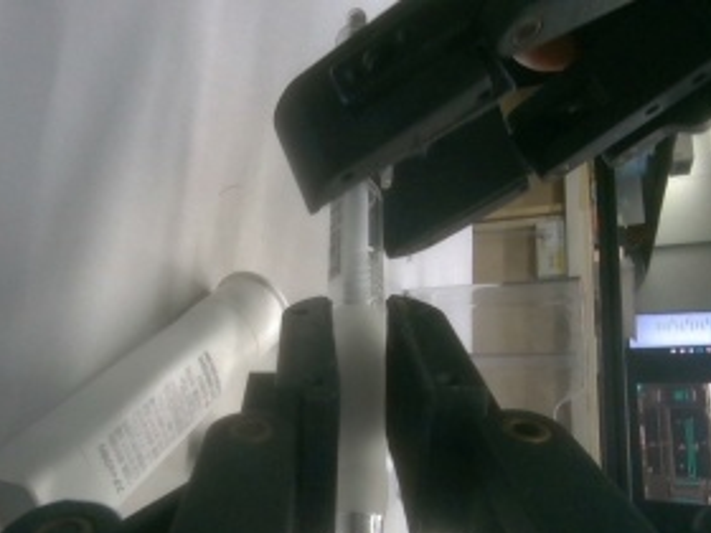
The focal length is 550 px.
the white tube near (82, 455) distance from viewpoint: 11 cm
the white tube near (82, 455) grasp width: 2 cm
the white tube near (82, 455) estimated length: 9 cm
